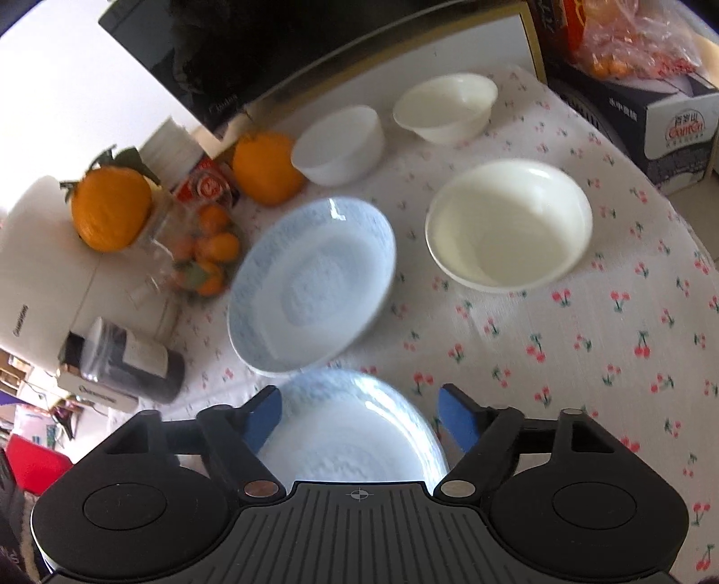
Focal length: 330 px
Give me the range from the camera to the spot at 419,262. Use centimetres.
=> 26.3 cm
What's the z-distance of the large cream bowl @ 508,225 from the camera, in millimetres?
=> 236 mm
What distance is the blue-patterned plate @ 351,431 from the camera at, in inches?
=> 8.3 in
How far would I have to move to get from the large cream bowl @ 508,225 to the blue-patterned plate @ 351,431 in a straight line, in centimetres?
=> 19.1 cm
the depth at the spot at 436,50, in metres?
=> 0.328 m
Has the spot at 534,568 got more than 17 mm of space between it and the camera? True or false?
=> True
